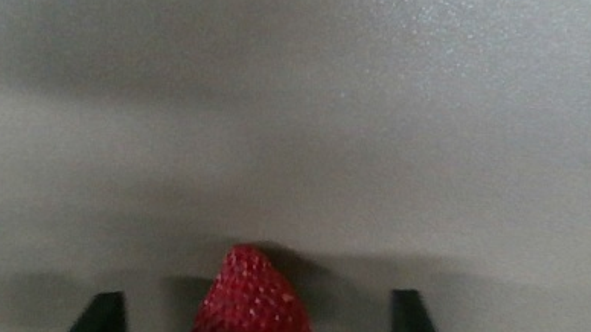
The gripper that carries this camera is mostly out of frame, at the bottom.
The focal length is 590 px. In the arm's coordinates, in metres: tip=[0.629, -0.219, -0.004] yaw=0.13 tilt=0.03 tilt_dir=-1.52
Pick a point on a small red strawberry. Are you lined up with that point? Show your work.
Small red strawberry: pixel (253, 331)
Spot straight below the gripper: (260, 331)
Offset right in the picture ≈ -0.001 m
Offset up in the picture ≈ 0.010 m
Picture right, in the arm's axes = (cos(yaw), sin(yaw)) = (cos(0.13), sin(0.13)) = (0.992, 0.130)
Picture up, in the arm's axes = (-sin(yaw), cos(yaw)) = (-0.130, 0.992)
Move = offset right · picture right + offset up · picture up = -0.001 · (0.992, 0.130) + 0.010 · (-0.130, 0.992) = (-0.002, 0.010) m
Goal = tip + move = (0.629, -0.219) + (-0.002, 0.010) = (0.627, -0.209) m
Length of the move = √((-0.002)² + 0.010²) = 0.010 m
Lined up (within 0.02 m)? 0.010 < 0.02, so yes
